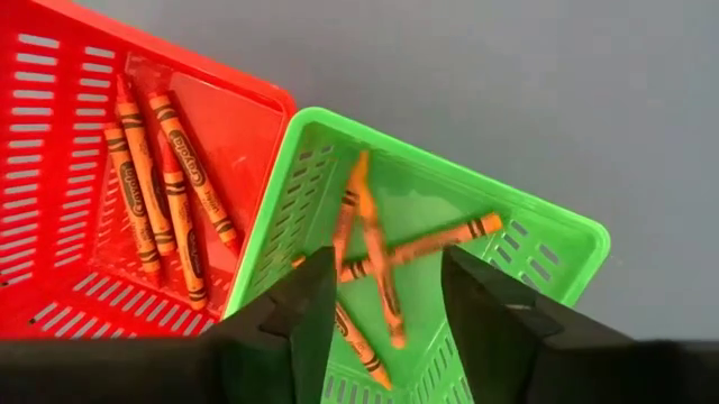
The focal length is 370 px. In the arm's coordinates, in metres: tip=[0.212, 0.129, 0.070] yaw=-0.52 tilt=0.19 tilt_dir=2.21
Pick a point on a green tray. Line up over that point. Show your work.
Green tray: pixel (439, 225)
Spot straight below the gripper: (405, 198)
Error right in the picture ≈ 0.017 m
Error up in the picture ≈ -0.013 m
Picture right, in the arm's axes = (cos(yaw), sin(yaw)) = (cos(-0.52), sin(-0.52)) = (0.868, -0.497)
Picture up, in the arm's axes = (-sin(yaw), cos(yaw)) = (0.497, 0.868)
Move = error right * picture right + error up * picture up = 0.017 * (0.868, -0.497) + (-0.013) * (0.497, 0.868) = (0.008, -0.020) m
Target = tip + move = (0.212, 0.129) + (0.008, -0.020) = (0.220, 0.109) m
Length of the move = sqrt(0.008^2 + (-0.020)^2) = 0.022 m
Lined up already (within 0.02 m)? 0.022 >= 0.02, so no
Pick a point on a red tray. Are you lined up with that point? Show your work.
Red tray: pixel (101, 191)
Spot straight below the gripper: (405, 198)
Error right in the picture ≈ -0.160 m
Error up in the picture ≈ -0.002 m
Picture right, in the arm's axes = (cos(yaw), sin(yaw)) = (cos(-0.52), sin(-0.52)) = (0.868, -0.497)
Picture up, in the arm's axes = (-sin(yaw), cos(yaw)) = (0.497, 0.868)
Move = error right * picture right + error up * picture up = -0.160 * (0.868, -0.497) + (-0.002) * (0.497, 0.868) = (-0.140, 0.078) m
Target = tip + move = (0.212, 0.129) + (-0.140, 0.078) = (0.072, 0.207) m
Length of the move = sqrt((-0.140)^2 + 0.078^2) = 0.160 m
Lined up (within 0.02 m)? 0.160 >= 0.02, so no
